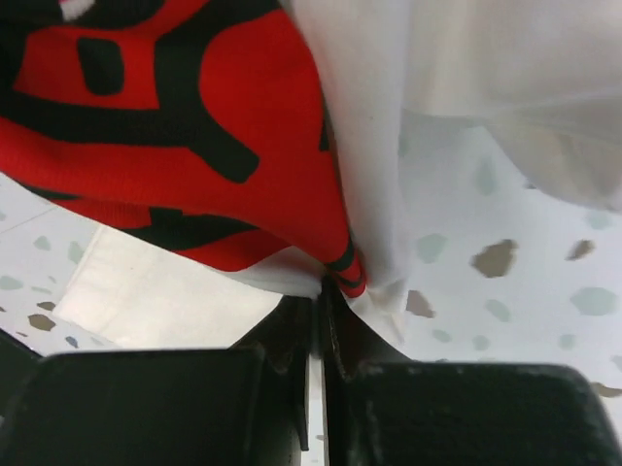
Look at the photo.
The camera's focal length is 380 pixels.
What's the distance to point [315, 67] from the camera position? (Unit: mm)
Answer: approx. 94 millimetres
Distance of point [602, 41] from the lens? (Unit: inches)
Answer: approx. 3.7 inches
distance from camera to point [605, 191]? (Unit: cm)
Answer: approx. 12.0 centimetres
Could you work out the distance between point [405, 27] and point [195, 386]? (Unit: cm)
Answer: approx. 9.5 centimetres
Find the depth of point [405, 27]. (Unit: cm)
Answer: approx. 9.4 centimetres
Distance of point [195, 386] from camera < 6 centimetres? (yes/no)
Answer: yes
